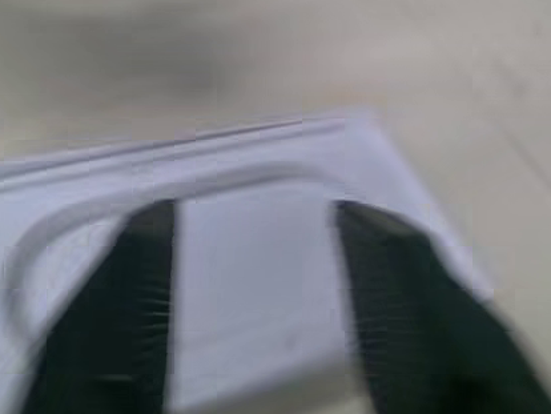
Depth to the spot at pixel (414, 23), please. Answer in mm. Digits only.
334

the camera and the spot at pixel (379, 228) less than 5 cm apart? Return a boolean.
false

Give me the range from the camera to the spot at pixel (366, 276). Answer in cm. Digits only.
8.4

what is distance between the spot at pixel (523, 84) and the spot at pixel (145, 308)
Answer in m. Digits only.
0.306

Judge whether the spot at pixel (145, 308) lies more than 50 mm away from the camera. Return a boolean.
true

